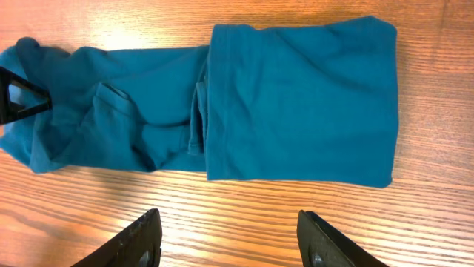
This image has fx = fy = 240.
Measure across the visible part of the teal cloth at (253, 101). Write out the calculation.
Real span: about 41.3 cm
Edge pixels: (52, 101), (397, 101)
Span in the image = 397 - 52 = 345 px
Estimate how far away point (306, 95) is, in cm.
24.3
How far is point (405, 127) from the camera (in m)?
0.268
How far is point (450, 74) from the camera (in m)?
0.256
